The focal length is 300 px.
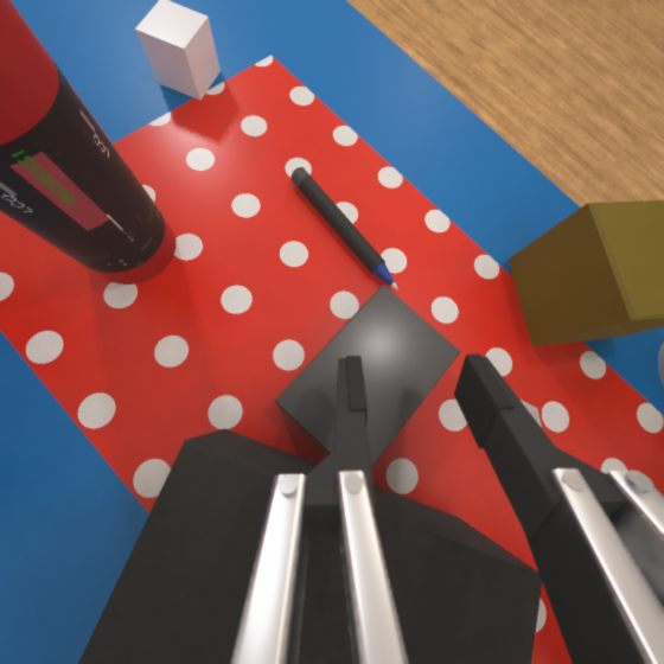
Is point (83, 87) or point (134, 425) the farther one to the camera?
point (83, 87)

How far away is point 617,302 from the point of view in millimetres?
131

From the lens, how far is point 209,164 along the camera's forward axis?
7.42 inches

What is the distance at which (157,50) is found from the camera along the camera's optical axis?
178 millimetres

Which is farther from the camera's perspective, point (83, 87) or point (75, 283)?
point (83, 87)

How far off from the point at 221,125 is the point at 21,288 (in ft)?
0.497

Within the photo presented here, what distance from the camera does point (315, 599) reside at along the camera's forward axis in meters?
0.090

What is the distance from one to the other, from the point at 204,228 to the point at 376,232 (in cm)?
10.5

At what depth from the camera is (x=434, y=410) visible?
6.51 inches

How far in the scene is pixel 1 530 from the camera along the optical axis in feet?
0.432

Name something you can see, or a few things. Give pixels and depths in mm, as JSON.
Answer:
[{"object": "cube", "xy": [594, 274], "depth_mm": 140}, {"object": "pen", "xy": [342, 225], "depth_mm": 176}, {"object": "bottle", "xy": [70, 168], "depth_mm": 98}, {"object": "box", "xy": [389, 371], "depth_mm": 146}]

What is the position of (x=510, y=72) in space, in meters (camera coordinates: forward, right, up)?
(1.125, 0.677, 0.984)

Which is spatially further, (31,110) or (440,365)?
(440,365)

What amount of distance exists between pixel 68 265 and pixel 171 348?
75 millimetres

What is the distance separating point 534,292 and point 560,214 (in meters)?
0.081

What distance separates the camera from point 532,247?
0.173 m

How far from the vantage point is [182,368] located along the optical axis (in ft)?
0.513

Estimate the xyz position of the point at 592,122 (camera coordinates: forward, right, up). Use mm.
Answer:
(1106, 972, 781)
